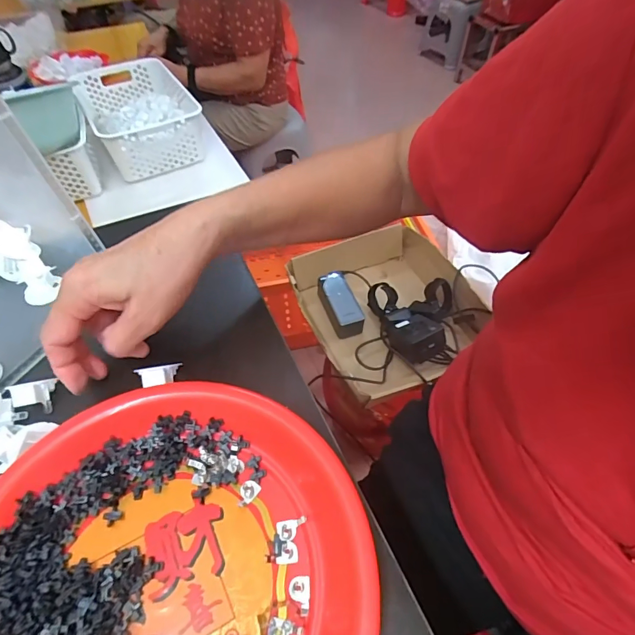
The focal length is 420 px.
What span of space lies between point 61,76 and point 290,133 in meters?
0.754

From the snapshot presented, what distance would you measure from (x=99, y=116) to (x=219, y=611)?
111.2 centimetres

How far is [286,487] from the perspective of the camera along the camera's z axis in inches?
10.51

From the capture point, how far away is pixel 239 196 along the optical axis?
29.6 cm

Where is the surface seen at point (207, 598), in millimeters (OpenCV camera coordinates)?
(-61, 157, 232)

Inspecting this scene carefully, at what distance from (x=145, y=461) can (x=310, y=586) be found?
0.428 ft

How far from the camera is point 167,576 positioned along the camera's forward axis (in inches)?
9.39

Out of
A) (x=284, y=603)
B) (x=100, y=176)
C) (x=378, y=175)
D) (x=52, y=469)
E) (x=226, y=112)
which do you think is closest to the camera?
(x=284, y=603)

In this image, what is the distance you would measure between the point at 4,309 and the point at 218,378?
8.49 inches

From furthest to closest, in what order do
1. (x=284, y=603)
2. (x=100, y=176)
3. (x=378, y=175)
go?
(x=100, y=176)
(x=378, y=175)
(x=284, y=603)

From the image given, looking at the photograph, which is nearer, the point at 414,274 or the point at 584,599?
the point at 584,599

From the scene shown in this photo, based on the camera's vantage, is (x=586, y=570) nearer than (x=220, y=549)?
No

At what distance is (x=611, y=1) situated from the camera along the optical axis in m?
0.173

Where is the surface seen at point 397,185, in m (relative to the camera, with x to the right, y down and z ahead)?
(0.067, -0.111, 0.349)

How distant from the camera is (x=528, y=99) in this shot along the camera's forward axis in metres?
0.218

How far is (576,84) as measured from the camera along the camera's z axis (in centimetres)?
19.1

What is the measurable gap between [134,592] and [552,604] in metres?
0.294

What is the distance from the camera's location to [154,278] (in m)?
0.267

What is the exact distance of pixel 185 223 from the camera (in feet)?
0.912

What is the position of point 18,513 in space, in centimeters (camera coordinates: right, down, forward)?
(-17.8, 11.7, 24.8)

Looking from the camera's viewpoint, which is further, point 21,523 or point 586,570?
point 586,570

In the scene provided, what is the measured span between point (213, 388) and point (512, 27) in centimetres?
280.8

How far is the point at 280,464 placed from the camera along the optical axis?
27.3cm
